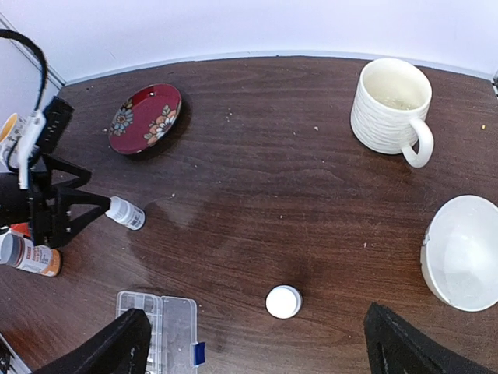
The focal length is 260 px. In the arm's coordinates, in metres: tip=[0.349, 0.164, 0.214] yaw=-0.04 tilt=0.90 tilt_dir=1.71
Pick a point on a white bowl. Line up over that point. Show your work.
White bowl: at (467, 253)
Spot straight below the gripper: (294, 315)
Offset right in the picture ~ 0.208 m
Offset up in the picture ~ 0.037 m
Picture right, in the arm's axes = (cos(yaw), sin(yaw)) = (cos(-0.04), sin(-0.04)) = (0.999, -0.040)
Picture up, in the arm's axes = (-sin(yaw), cos(yaw)) = (0.040, 0.999)
Move = offset right * picture right + offset up * picture up = 0.208 * (0.999, -0.040) + 0.037 * (0.040, 0.999) = (0.209, 0.029) m
Target = tip + move = (0.349, 0.164) + (0.209, 0.029) = (0.558, 0.193) m
Distance to move = sqrt(0.209**2 + 0.029**2) = 0.211 m
Already lined up (within 0.02 m)? 0.211 >= 0.02, so no
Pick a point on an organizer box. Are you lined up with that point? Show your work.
Organizer box: at (159, 327)
Spot straight below the gripper: (294, 315)
Offset right in the picture ~ -0.170 m
Offset up in the picture ~ -0.022 m
Picture right, in the arm's axes = (cos(yaw), sin(yaw)) = (cos(-0.04), sin(-0.04)) = (0.999, -0.040)
Picture up, in the arm's axes = (-sin(yaw), cos(yaw)) = (0.040, 0.999)
Move = offset right * picture right + offset up * picture up = -0.170 * (0.999, -0.040) + (-0.022) * (0.040, 0.999) = (-0.171, -0.015) m
Target = tip + move = (0.349, 0.164) + (-0.171, -0.015) = (0.178, 0.149) m
Distance to move = sqrt((-0.171)**2 + (-0.015)**2) = 0.172 m
Lined up (within 0.02 m)? 0.172 >= 0.02, so no
